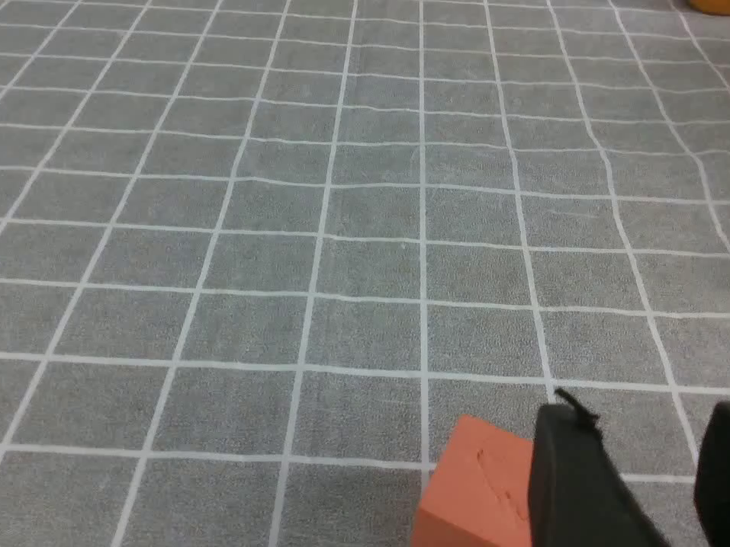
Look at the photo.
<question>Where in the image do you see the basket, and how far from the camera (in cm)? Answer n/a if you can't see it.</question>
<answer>n/a</answer>
<question>When you look at this picture and think about how far things are from the camera, which would you say is nearer, the orange-red block or the surface at x=565, y=224? Reply in plain English. Answer n/a if you can't see it.</question>
<answer>The orange-red block is nearer.</answer>
